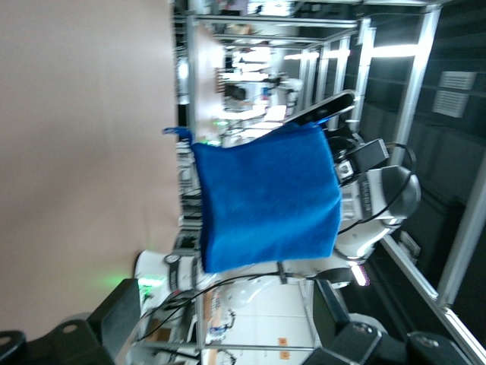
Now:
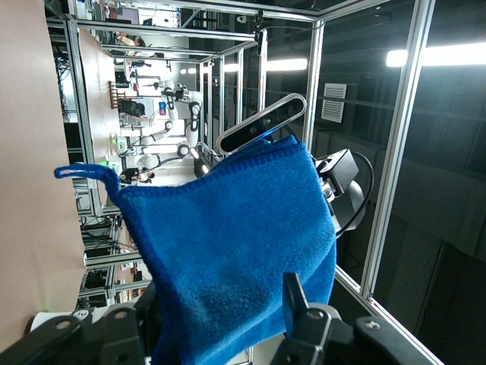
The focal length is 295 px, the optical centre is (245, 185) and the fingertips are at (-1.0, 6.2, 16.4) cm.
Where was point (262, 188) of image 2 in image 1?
[284, 156]
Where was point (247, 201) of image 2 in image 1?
[272, 163]
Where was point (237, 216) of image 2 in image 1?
[263, 170]
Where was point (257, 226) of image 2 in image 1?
[275, 179]
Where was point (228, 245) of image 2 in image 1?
[251, 186]
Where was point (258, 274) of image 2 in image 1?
[266, 205]
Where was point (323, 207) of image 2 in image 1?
[331, 176]
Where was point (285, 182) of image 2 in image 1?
[302, 154]
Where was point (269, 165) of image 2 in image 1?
[290, 140]
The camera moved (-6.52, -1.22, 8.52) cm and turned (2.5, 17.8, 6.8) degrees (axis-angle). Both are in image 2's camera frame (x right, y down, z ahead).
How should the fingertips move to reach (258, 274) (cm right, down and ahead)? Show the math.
In image 1: (266, 205)
Lens distortion: small
With the camera's turn undone = (266, 205) rotated by (-2.5, -17.8, -6.8) degrees = (176, 222)
Parallax in x = 176 - 258 = -82 px
Pixels from centre = 176 - 245 = -69 px
Depth = (focal length * move right - pixels from centre * move ahead) / parallax = (295 * (-6.52) - (-69) * 8.52) / (-82) = (-1923.4 - (-587.88)) / (-82) = -1335.52 / (-82) = 16.3 cm
Right of the camera = (x - centre x) * depth / focal length = (258 - 245) * 16.3 / 295 = 0.7 cm
Down from the camera = (y - centre y) * depth / focal length = (274 - 185) * 16.3 / 295 = 4.9 cm
From the fingertips = (right, down, depth) - fingertips = (0.7, 4.9, 16.3) - (-1.0, 6.2, 16.4) = (1.7, -1.3, -0.1) cm
Would closing now pinch that exact spot? maybe
